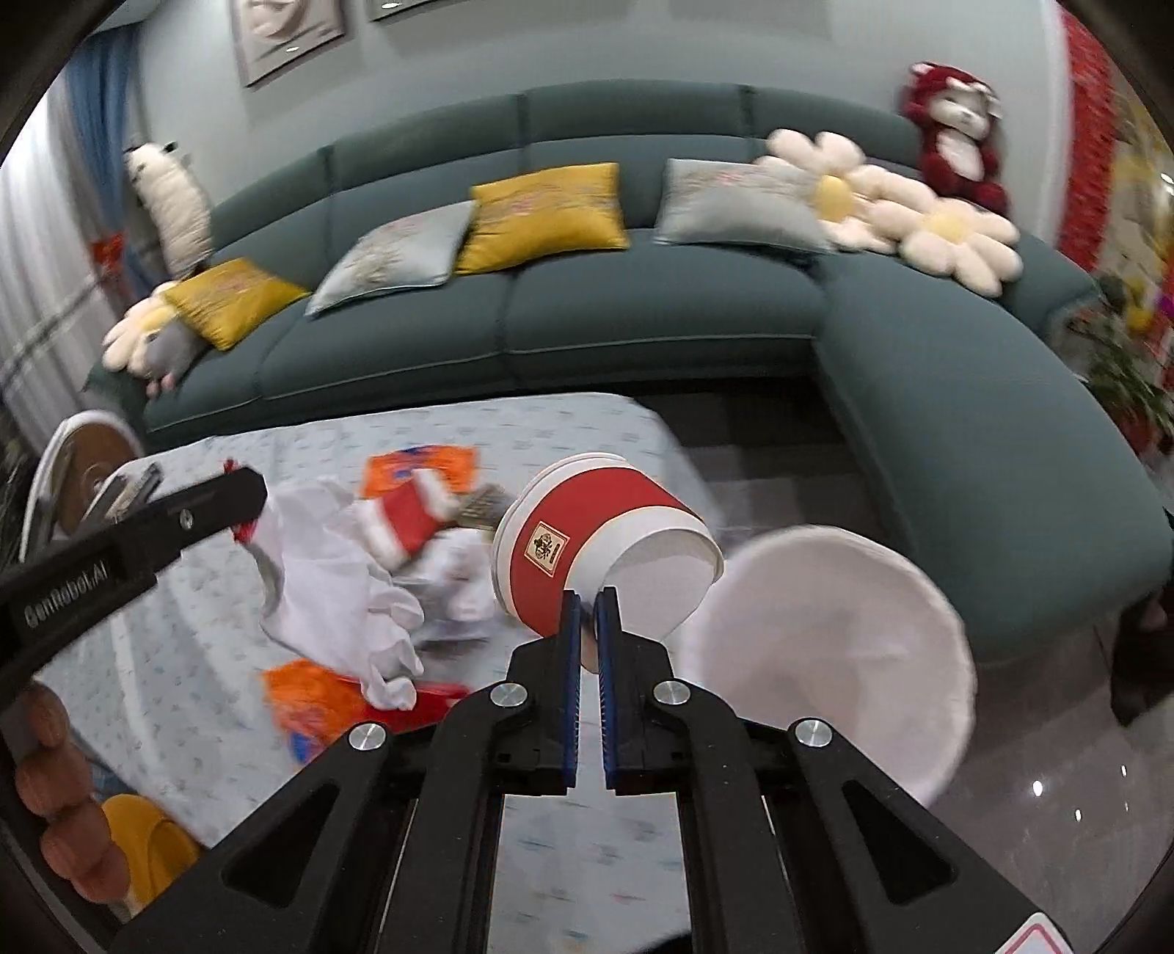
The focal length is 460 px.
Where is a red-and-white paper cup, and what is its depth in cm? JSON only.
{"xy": [599, 540], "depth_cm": 14.0}
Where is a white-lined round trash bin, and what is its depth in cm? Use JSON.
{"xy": [830, 654], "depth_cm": 42.8}
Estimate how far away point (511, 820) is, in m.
0.254
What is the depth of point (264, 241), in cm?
119.8
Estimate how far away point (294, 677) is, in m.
0.310
